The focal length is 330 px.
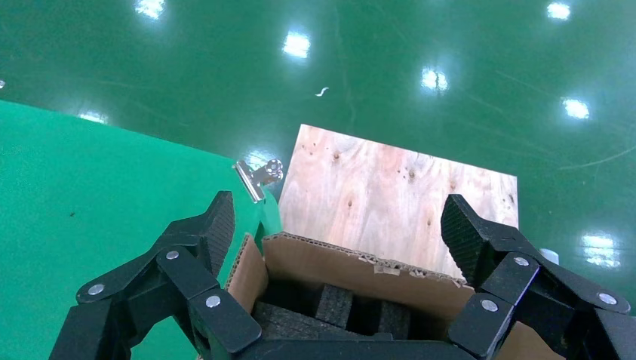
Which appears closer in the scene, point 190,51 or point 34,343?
point 34,343

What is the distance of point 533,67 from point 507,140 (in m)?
0.18

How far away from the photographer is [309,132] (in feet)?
1.84

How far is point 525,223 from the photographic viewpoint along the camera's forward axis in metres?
0.53

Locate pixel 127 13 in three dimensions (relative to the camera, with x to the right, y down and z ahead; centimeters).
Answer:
(-36.6, -32.0, 63.1)

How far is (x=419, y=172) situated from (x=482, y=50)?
30.8 centimetres

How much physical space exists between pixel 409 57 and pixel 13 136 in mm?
682

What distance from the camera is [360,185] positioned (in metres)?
0.53

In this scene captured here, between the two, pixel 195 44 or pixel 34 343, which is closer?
pixel 34 343

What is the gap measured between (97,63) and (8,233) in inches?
12.44

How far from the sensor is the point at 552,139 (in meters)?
0.59

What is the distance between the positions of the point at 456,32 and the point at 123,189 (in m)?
0.68

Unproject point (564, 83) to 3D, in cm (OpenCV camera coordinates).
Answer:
(48.2, -18.9, 63.7)

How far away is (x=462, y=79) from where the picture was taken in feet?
2.05

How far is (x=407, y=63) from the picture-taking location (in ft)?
2.07

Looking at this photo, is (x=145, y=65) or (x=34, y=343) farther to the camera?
(x=145, y=65)

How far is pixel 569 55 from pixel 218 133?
0.71 metres

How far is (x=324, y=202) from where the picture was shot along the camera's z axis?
52.1 cm

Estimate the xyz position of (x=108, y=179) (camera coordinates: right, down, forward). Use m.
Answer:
(-0.320, -0.001, 0.500)

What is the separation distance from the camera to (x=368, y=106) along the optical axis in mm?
592

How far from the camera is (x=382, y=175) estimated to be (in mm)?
541
